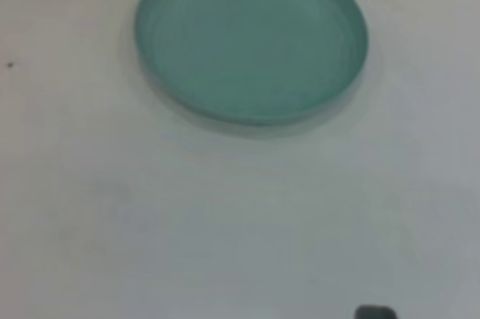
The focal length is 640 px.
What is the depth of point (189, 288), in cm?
45.3
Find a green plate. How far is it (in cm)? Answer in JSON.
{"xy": [248, 33], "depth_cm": 57.2}
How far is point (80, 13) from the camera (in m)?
0.577
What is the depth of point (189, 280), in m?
0.456
